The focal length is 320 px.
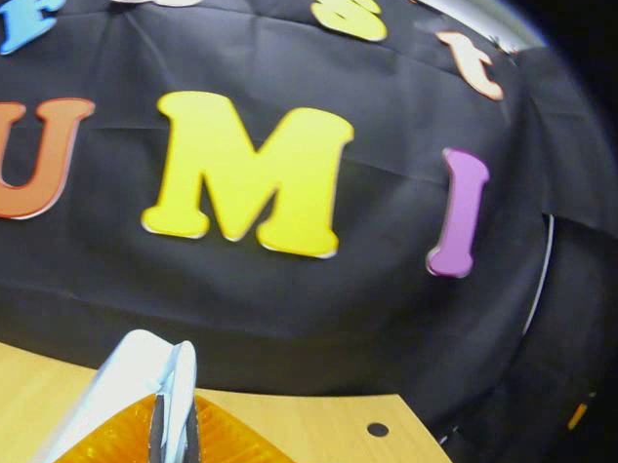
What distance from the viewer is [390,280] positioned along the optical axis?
606 millimetres

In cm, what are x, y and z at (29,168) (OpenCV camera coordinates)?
(-46.4, -15.0, 36.8)

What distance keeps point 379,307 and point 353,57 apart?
1.945 ft

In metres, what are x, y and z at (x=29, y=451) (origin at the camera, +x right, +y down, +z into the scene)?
(-0.328, 0.342, 0.178)

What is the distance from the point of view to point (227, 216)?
0.490 meters

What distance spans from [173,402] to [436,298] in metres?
0.656

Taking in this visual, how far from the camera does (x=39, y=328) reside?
1.267ft

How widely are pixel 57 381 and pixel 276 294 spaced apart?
45.0 centimetres

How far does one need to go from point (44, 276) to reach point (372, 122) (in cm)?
71.1

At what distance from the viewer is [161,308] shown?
0.464m

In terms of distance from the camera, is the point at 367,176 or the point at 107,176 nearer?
the point at 107,176

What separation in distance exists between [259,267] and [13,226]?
0.460 metres

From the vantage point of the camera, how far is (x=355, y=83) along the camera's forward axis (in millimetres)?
582

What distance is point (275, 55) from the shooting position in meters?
0.523

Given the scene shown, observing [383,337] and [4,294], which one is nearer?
[4,294]

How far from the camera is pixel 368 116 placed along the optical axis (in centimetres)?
58.8

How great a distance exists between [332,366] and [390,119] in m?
0.581

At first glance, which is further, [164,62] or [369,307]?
[369,307]

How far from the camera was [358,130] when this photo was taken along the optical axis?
577 mm

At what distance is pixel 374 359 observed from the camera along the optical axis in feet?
2.042

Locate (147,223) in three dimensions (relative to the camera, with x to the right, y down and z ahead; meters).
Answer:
(-0.253, -0.018, 0.443)
